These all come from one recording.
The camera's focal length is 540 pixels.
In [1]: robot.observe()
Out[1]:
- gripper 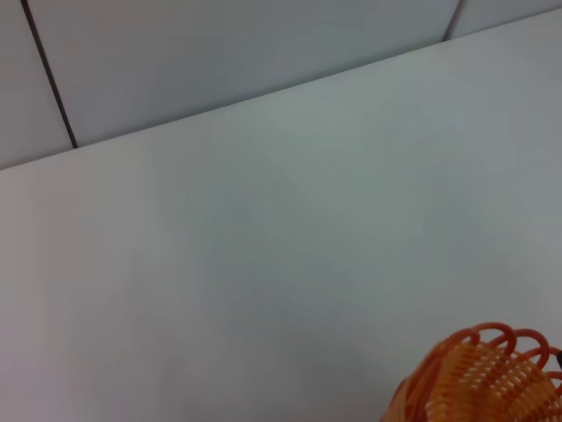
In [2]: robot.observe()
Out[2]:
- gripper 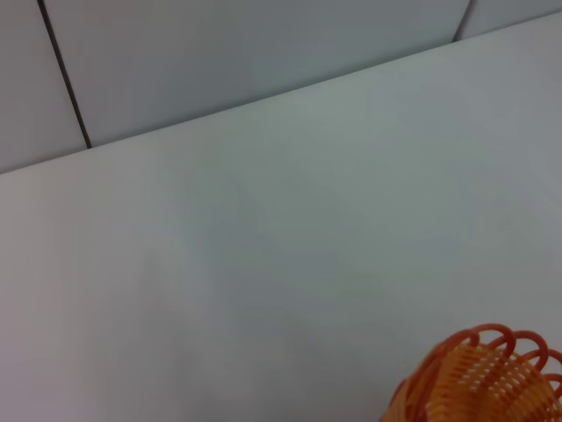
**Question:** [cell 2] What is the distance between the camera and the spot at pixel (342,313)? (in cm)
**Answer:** ~38.6cm

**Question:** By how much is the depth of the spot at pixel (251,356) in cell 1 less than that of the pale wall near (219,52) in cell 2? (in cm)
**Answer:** 8.2cm

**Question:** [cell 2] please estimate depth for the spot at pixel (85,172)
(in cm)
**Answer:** ~44.4cm

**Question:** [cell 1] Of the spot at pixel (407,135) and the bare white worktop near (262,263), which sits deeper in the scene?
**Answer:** the spot at pixel (407,135)

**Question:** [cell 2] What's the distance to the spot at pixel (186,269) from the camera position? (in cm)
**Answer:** ~40.2cm

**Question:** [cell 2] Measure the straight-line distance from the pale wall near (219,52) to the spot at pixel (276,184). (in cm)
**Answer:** ~12.1cm

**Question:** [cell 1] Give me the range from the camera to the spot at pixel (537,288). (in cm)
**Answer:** ~40.5cm

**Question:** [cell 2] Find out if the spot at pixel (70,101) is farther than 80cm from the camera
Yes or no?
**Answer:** no

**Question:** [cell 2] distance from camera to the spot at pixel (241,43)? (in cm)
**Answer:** ~45.2cm

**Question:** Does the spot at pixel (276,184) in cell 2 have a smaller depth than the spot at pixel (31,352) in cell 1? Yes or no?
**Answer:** no

